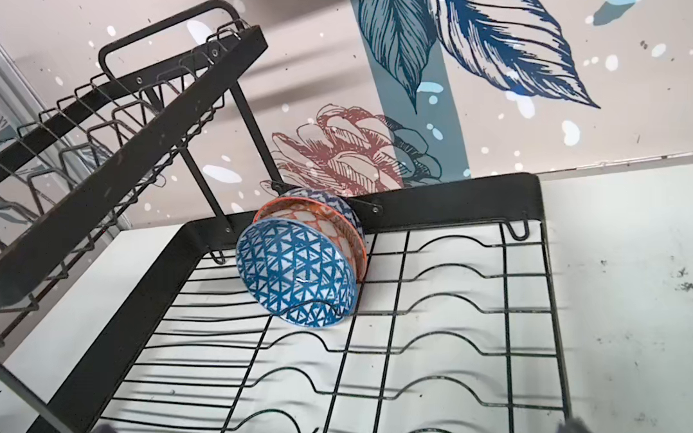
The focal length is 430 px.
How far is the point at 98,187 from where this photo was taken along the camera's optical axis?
0.202 meters

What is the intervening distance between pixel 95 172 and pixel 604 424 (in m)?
0.328

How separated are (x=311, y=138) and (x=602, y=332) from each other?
39.1 centimetres

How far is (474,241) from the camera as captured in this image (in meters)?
0.411

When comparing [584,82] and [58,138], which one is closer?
[58,138]

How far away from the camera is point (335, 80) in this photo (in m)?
0.526

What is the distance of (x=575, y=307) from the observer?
351mm

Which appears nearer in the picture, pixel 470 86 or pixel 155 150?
pixel 155 150

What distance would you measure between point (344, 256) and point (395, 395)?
0.357ft

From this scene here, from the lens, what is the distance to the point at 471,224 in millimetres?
426

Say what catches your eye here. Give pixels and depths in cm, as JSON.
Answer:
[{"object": "blue geometric bowl", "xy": [297, 276], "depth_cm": 40.5}, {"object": "salmon bowl", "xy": [310, 210], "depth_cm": 37.9}]

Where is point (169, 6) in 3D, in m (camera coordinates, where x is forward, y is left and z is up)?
(0.524, 0.221, 0.245)

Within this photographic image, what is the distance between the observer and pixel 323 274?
39.1 cm

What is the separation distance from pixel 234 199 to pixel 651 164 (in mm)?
551

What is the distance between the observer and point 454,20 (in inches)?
17.67

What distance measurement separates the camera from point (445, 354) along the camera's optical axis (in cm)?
34.1

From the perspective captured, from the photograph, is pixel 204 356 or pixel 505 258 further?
pixel 204 356

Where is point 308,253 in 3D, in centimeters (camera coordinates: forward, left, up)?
(38.6, 3.4, -3.0)
